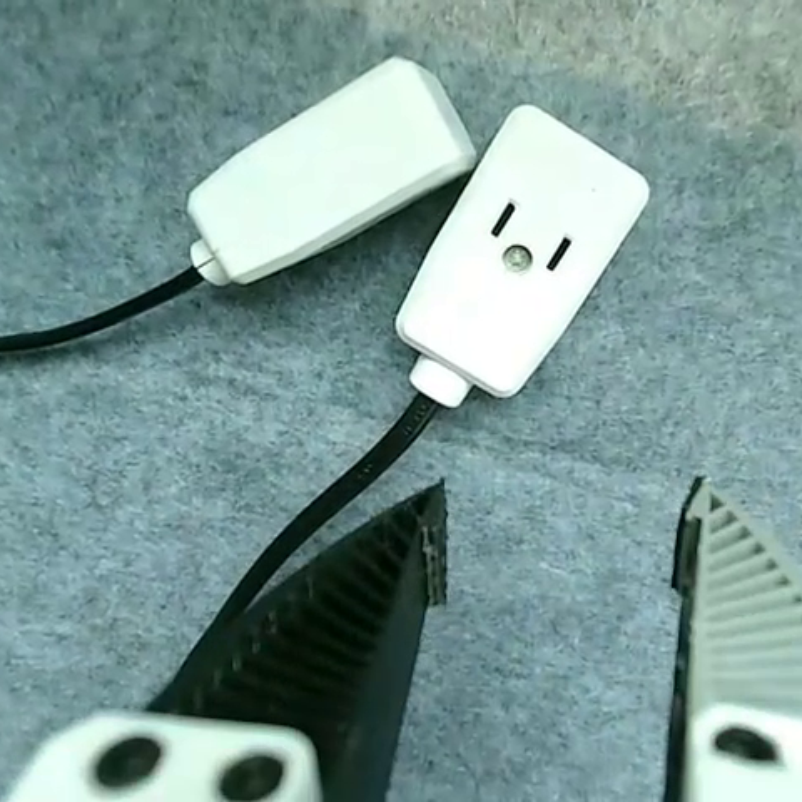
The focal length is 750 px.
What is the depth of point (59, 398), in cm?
18.1
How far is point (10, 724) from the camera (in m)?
0.210
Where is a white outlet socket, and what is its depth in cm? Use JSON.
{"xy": [523, 251], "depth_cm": 14.7}
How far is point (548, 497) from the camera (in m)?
0.180
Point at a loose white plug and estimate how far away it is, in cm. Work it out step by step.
Position in the image: (331, 169)
Edges: (287, 120), (351, 235)
Size in the image = √((351 − 287)² + (235 − 120)²) = 132 px
True size ≈ 2.4 cm
Depth = focal length × true size ÷ size in the image = 750 × 2.4 ÷ 132 = 13.6 cm
